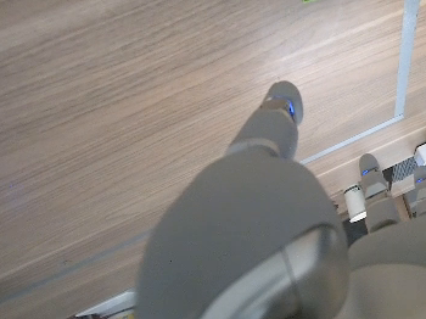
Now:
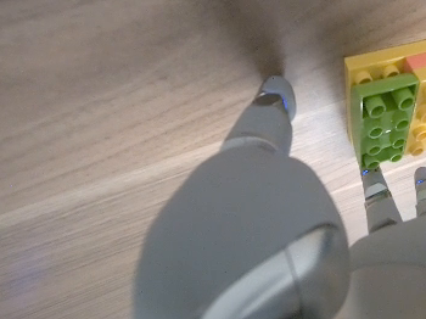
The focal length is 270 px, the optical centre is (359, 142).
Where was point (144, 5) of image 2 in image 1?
out of view
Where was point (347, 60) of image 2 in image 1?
out of view
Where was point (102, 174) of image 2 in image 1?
[57, 0]
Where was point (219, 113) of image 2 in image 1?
out of view
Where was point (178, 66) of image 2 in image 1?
out of view
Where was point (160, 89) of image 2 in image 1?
out of view
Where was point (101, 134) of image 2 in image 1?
out of view
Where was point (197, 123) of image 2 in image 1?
out of view
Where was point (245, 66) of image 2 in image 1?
out of view
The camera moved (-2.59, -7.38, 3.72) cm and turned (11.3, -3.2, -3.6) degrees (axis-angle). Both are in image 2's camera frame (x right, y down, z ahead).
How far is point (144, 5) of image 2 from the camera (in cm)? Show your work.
Match in image 1: out of view, so can't triangulate
Depth ≈ 10.3 cm
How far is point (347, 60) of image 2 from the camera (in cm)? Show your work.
Match in image 1: out of view, so can't triangulate
Depth ≈ 14.8 cm
